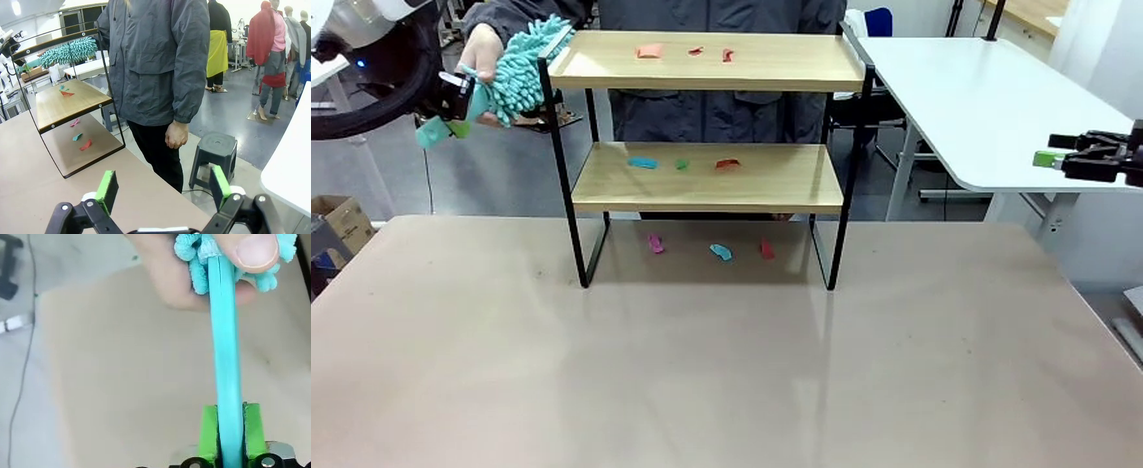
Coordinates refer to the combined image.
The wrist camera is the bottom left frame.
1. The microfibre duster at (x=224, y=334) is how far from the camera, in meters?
0.120 meters
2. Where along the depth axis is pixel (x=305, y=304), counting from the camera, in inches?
15.5 inches
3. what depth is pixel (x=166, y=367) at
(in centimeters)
43.6 centimeters
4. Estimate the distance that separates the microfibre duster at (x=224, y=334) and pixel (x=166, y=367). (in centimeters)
31.7 centimeters
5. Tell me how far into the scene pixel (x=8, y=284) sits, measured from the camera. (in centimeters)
154.6 centimeters
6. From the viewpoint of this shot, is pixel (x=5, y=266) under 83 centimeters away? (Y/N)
N
